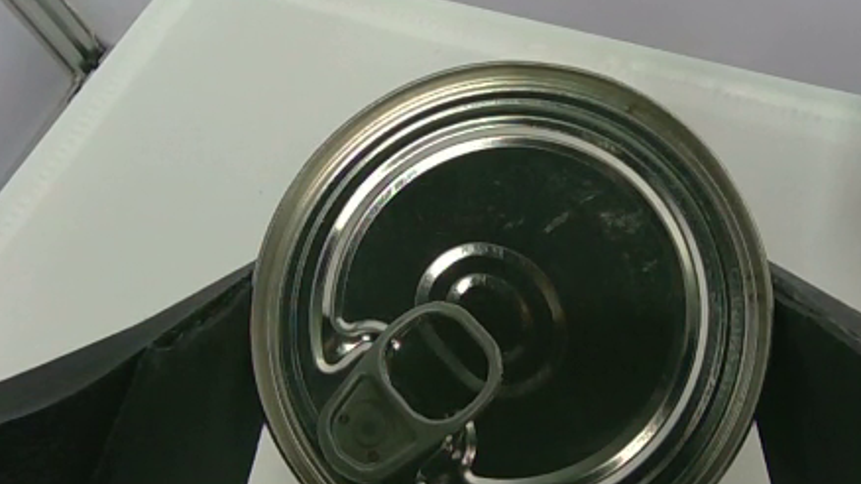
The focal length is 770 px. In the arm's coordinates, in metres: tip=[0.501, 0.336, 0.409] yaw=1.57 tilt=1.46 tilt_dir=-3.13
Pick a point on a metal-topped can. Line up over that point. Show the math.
Metal-topped can: at (514, 309)
Where the gripper would land: (510, 272)
Error right in the image: about 0.003 m
Error up in the image: about -0.019 m
Image right, in the arm's axes = (cos(yaw), sin(yaw)) = (cos(1.57), sin(1.57)) = (0.001, 1.000)
Image up, in the arm's axes = (-sin(yaw), cos(yaw)) = (-1.000, 0.001)
Move = error right * image right + error up * image up = 0.003 * (0.001, 1.000) + (-0.019) * (-1.000, 0.001) = (0.019, 0.003) m
Goal = tip + move = (0.501, 0.336) + (0.019, 0.003) = (0.520, 0.339) m
Distance to move = sqrt(0.019^2 + 0.003^2) = 0.019 m
Lined up already (within 0.02 m)? 0.019 < 0.02, so yes
